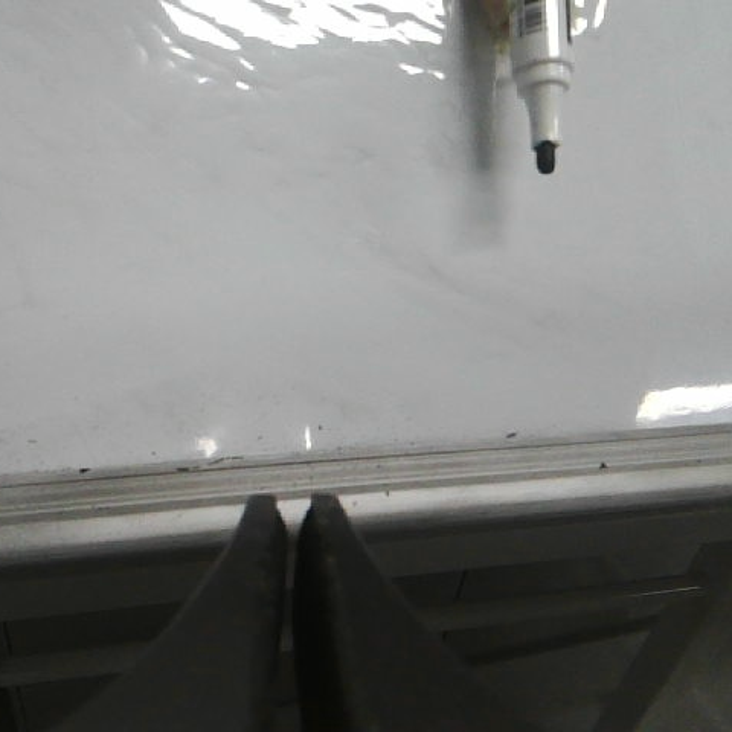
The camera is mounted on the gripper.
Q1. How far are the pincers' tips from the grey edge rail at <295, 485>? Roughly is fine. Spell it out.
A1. sixty-nine millimetres

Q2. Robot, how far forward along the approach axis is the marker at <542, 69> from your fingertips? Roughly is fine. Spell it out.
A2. one hundred ten millimetres

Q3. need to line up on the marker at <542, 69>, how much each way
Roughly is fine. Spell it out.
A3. right by sixty-six millimetres and up by sixty-eight millimetres

